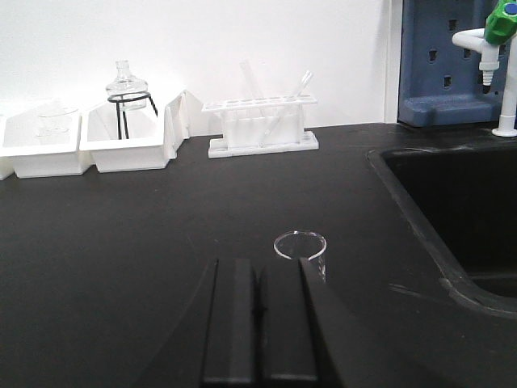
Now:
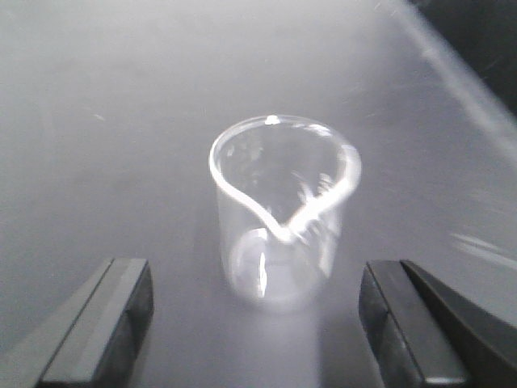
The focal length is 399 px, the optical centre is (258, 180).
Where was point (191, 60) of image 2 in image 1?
[256, 209]
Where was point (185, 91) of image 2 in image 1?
[254, 224]
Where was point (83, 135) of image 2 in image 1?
[210, 246]
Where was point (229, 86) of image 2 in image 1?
[276, 221]
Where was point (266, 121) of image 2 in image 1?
[294, 232]
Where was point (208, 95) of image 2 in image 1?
[265, 226]
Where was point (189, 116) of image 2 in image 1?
[257, 236]
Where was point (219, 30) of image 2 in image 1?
[269, 191]
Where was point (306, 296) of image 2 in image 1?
hidden
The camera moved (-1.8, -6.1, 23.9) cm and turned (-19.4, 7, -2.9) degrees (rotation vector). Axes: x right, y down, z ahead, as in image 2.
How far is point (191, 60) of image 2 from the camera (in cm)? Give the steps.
Same point in image 1: (256, 209)
Lens distortion: small
With the camera's turn undone = (256, 209) rotated by (19.4, -7, 2.9) degrees = (208, 69)
Shift in x = 208 - 191 = 17 px
Pixels from centre = 208 - 258 = -50 px
Depth = (focal length × move right - pixels from centre × move ahead) / shift = (399 × (-1.8) - (-50) × 23.9) / 17 = (-718.2 - (-1195)) / 17 = 476.8 / 17 = 28.0 cm
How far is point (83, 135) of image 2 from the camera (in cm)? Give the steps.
Same point in image 1: (210, 246)
Lens distortion: small
With the camera's turn undone = (210, 246) rotated by (19.4, -7, 2.9) degrees = (159, 106)
Shift in x = 159 - 83 = 76 px
Pixels from centre = 159 - 258 = -99 px
Depth = (focal length × move right - pixels from centre × move ahead) / shift = (399 × (-1.8) - (-99) × 23.9) / 76 = (-718.2 - (-2366.1)) / 76 = 1647.9 / 76 = 21.7 cm
